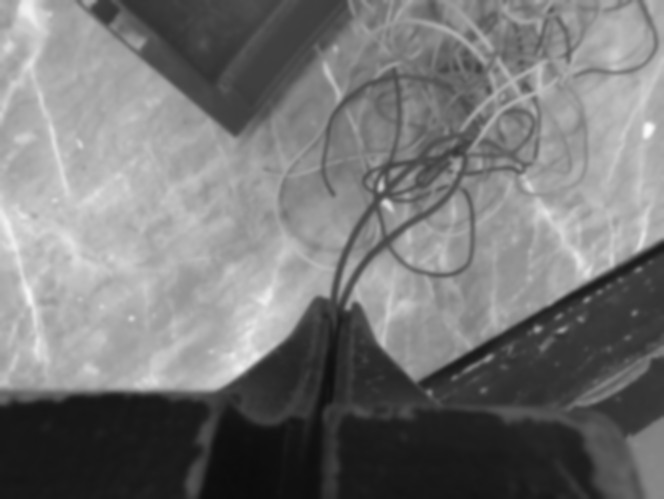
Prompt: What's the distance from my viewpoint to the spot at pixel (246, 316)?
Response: 27.3 centimeters

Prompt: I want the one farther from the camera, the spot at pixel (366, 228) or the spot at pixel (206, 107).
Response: the spot at pixel (366, 228)

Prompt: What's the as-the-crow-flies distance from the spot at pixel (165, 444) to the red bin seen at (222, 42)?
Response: 24.2 centimeters

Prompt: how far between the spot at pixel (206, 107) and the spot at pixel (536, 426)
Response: 19.3 centimeters

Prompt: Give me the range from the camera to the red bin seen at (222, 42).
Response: 24.2 centimeters

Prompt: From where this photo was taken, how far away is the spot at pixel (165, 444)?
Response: 3.3 centimeters

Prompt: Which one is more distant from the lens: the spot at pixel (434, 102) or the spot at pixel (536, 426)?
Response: the spot at pixel (434, 102)

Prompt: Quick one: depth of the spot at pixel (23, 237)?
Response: 24.6 centimeters

